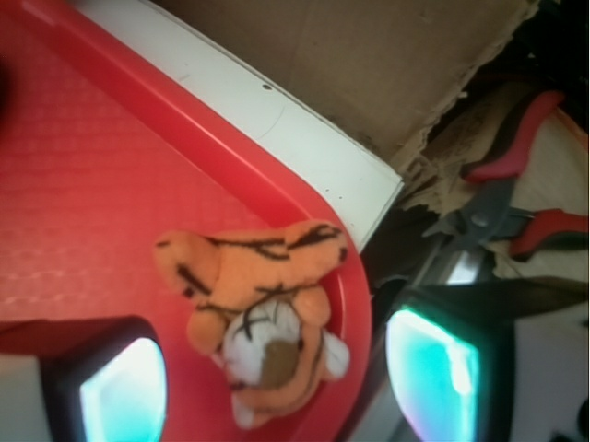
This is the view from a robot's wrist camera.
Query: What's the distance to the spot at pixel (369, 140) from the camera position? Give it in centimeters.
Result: 14.9cm.
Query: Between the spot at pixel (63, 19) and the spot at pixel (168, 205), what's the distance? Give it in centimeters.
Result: 9.3cm.
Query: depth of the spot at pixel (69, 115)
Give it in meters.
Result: 0.124m.
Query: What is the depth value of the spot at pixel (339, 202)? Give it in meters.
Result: 0.135m.
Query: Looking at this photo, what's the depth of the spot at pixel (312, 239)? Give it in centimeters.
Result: 9.2cm.
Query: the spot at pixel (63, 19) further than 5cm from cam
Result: Yes.
